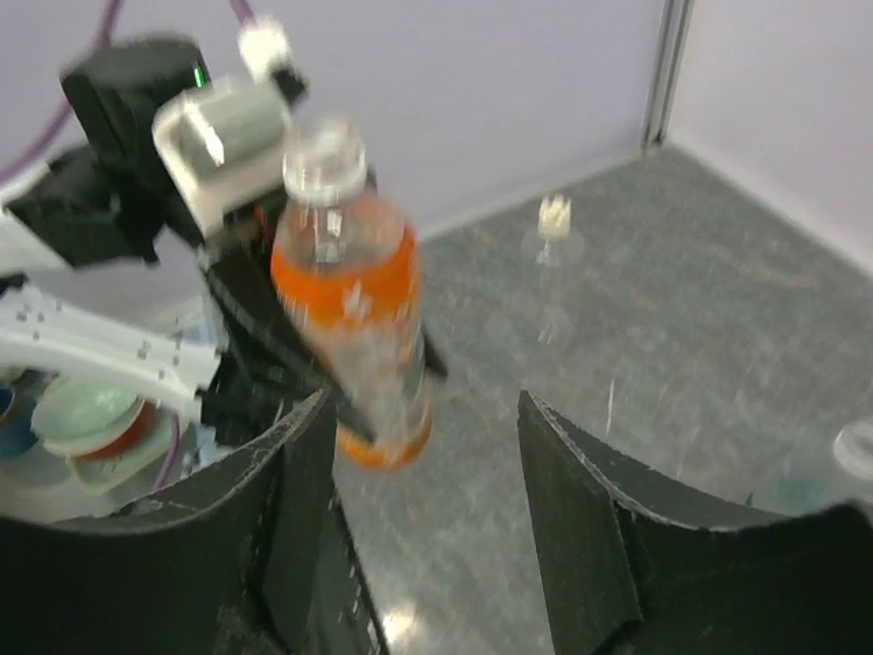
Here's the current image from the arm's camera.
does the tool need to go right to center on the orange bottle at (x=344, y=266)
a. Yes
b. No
b. No
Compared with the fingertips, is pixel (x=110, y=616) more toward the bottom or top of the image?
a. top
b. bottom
b. bottom
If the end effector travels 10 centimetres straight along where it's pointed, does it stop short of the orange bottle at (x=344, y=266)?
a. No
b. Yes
a. No
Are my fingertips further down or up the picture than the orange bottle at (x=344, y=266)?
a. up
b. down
b. down
